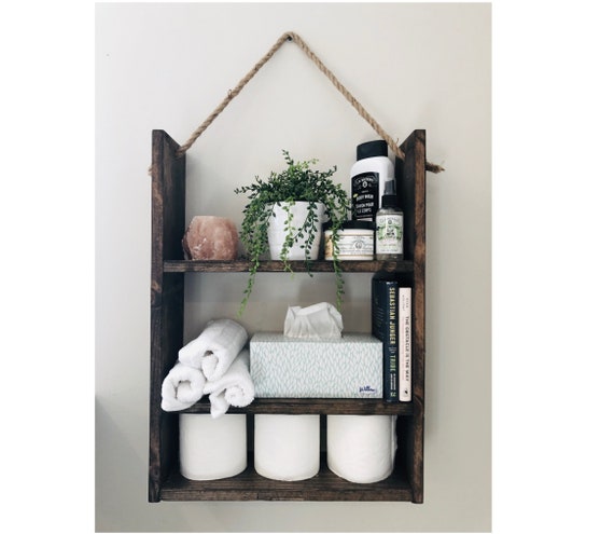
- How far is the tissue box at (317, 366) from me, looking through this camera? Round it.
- 0.82 metres
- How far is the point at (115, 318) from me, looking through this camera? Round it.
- 0.95 metres
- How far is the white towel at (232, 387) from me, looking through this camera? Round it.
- 0.78 metres
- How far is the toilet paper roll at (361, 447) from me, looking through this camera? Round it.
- 0.84 metres
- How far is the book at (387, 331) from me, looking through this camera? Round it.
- 0.82 metres
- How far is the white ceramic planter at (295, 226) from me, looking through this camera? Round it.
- 0.81 metres
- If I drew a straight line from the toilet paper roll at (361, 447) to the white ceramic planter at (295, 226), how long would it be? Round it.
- 0.38 metres
